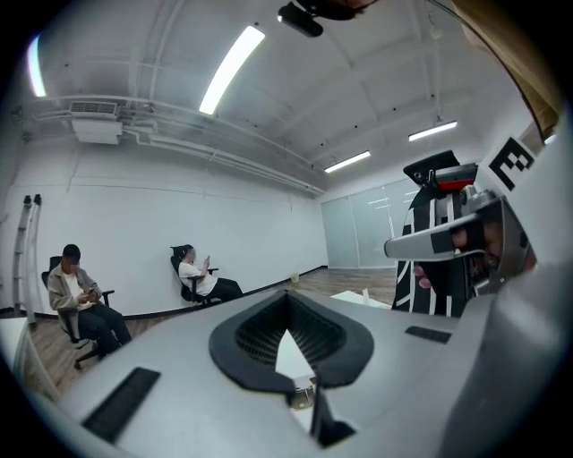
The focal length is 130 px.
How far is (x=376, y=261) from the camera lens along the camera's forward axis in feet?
11.42

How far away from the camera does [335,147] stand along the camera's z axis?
136.19 inches

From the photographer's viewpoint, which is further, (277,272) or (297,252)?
(297,252)

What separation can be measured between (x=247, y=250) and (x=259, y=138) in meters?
2.64

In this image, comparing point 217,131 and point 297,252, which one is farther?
point 297,252

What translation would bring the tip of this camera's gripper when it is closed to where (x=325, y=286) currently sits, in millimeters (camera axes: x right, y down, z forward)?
(920, 1346, 2879)

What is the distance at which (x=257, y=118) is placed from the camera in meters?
2.48

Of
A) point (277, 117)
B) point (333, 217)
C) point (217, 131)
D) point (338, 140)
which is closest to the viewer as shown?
point (217, 131)

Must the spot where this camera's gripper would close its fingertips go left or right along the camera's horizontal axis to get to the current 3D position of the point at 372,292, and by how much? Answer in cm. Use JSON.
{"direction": "right", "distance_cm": 167.6}

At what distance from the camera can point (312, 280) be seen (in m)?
3.54

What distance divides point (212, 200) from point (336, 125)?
11.530 feet

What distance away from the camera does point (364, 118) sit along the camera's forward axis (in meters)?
2.61

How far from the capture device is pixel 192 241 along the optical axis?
6.883 ft

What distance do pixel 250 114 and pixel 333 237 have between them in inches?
170.07

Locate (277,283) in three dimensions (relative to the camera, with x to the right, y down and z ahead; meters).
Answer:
(-0.214, 1.442, 3.363)

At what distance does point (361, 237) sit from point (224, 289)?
3893 mm

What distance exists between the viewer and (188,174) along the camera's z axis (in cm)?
215.3

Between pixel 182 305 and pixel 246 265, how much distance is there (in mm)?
1475

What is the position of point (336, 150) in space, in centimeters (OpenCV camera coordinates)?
(154.0, -238.7, 370.6)

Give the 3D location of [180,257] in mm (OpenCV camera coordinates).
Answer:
(-1614, 449, 1734)

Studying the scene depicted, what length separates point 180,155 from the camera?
2043 mm

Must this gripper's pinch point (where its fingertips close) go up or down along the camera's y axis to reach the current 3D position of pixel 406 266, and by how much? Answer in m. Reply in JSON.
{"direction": "down", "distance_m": 0.045}

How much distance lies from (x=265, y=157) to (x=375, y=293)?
4.08 metres

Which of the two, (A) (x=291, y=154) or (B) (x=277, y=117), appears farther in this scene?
(A) (x=291, y=154)

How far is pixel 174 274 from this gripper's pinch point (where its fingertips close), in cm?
259.2

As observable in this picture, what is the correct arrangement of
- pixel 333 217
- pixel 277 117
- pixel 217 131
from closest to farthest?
1. pixel 217 131
2. pixel 277 117
3. pixel 333 217

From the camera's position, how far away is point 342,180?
4.40 metres
